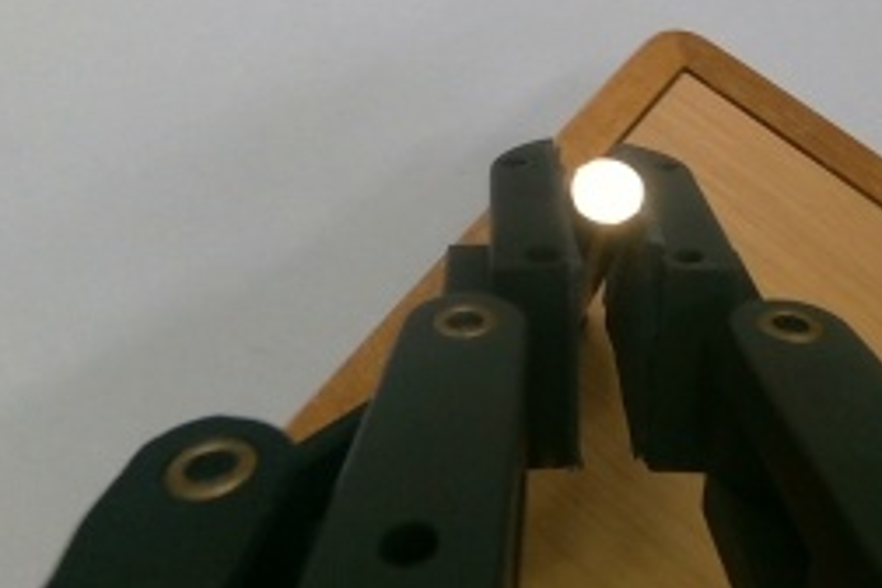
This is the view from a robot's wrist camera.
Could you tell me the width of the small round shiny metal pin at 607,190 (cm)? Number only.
1.0
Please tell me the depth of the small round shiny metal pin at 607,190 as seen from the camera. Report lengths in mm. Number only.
105
